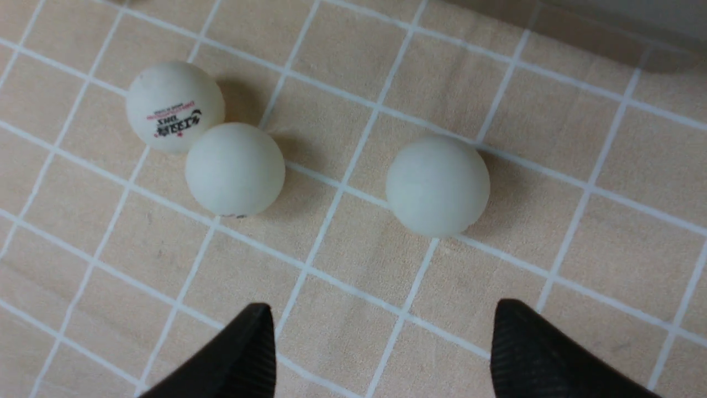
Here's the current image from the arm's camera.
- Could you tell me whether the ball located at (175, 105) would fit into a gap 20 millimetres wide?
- No.
